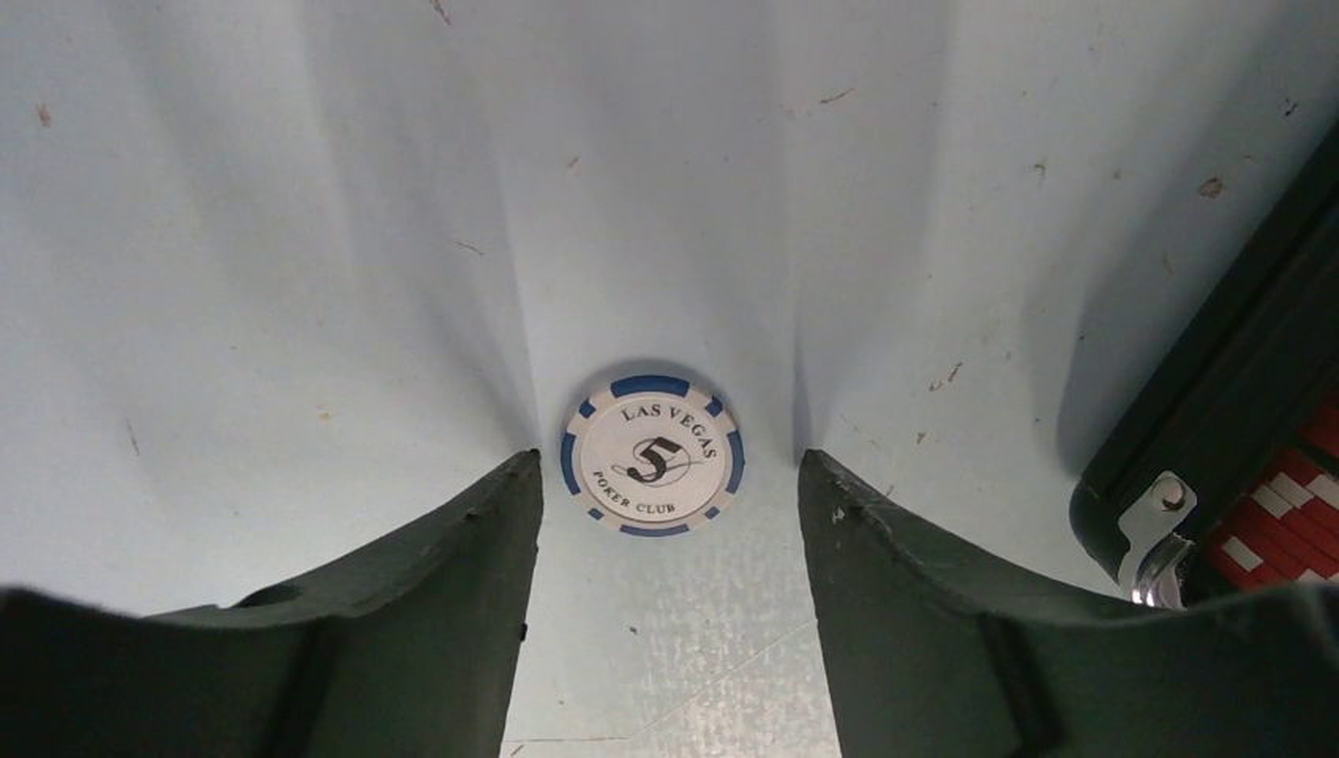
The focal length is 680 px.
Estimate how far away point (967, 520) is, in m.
0.158
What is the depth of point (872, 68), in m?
0.118
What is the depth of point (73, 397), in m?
0.145
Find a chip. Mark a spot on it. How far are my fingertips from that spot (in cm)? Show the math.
Where the fingertips would meet: pixel (666, 467), depth ≈ 14.9 cm
Chip: pixel (652, 446), depth ≈ 14.9 cm
Ahead = object depth - fingertip depth = 14.9 - 14.9 = 0.0 cm
Right of the fingertips ≈ -0.3 cm
Down from the fingertips ≈ -0.5 cm
Distance = sqrt(ahead^2 + right^2 + down^2) = sqrt(0.0^2 + (-0.3)^2 + (-0.5)^2) = 0.6 cm
